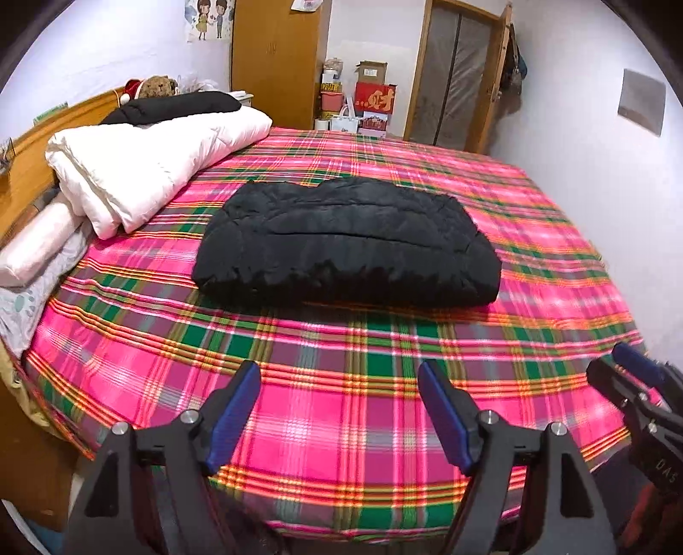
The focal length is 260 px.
Query: Quick one: depth of the surface at (345, 182)?
[A] 458 millimeters [B] 209 millimeters
Result: [A] 458 millimeters
Query: Depth of the surface at (411, 98) from the viewer?
[A] 1053 millimeters [B] 1502 millimeters [C] 2142 millimeters
Result: [C] 2142 millimeters
Query: How far back from the lens is the surface at (206, 366)?
[A] 312 millimeters [B] 642 millimeters
Result: [A] 312 millimeters
Query: How much distance separates the camera from the surface at (191, 371)?
[A] 448 millimeters [B] 302 millimeters [C] 204 millimeters
Result: [B] 302 millimeters
Query: what is distance between the surface at (319, 123) and the surface at (115, 322)
[A] 2467 millimeters [B] 3656 millimeters
Result: [A] 2467 millimeters
